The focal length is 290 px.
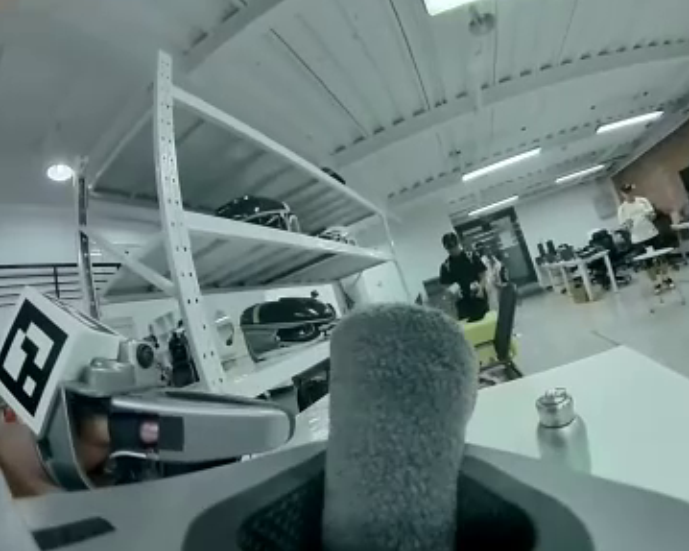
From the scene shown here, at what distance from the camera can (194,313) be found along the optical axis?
60.4cm

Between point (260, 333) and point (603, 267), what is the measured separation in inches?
224.14

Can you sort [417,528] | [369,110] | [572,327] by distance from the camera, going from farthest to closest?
[572,327], [369,110], [417,528]

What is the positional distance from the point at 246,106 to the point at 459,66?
1.863 meters

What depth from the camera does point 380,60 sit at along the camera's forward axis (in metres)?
2.010

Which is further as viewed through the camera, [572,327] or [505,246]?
[505,246]

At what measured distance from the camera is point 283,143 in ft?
9.155

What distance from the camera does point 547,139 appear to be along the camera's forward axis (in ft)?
12.473

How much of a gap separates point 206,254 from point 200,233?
26.3cm

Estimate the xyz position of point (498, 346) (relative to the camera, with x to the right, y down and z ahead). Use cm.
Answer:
(87.7, 40.9, 148.2)

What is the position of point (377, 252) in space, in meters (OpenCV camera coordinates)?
(0.217, -0.157, 1.941)

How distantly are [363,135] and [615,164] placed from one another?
4.938m

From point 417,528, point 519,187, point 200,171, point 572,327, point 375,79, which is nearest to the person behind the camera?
point 417,528

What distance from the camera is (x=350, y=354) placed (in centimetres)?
7.6

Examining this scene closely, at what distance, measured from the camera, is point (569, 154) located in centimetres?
409.2

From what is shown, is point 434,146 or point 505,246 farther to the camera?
point 505,246

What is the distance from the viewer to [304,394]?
6.896 feet

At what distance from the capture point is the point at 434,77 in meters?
2.295

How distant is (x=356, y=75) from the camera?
213.9 cm

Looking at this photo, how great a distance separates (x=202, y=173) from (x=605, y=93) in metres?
4.753

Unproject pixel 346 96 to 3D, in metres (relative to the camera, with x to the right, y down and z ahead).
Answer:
(-0.022, -1.571, 2.362)

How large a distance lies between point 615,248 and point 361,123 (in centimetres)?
495.4
